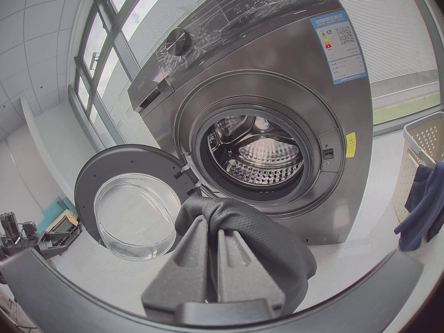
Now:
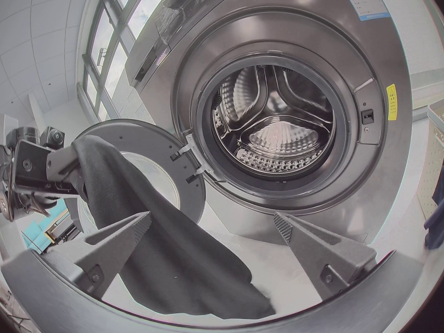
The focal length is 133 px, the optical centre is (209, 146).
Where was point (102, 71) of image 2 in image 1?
[95, 75]
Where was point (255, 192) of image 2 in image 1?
[243, 201]
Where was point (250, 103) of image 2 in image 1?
[240, 122]
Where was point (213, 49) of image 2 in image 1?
[210, 96]
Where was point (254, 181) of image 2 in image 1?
[241, 192]
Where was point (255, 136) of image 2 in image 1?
[244, 149]
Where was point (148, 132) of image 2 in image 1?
[155, 156]
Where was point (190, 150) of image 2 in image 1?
[189, 168]
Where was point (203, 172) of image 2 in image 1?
[201, 185]
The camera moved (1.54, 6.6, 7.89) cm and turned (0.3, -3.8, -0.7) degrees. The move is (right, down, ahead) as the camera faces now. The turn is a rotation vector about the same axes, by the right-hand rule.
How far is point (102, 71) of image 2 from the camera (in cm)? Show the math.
Match in image 1: (95, 75)
Lens distortion: too large to triangulate
Depth ~ 180.0 cm
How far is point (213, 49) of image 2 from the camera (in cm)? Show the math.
Match in image 1: (210, 96)
Lens distortion: too large to triangulate
Depth ~ 20.9 cm
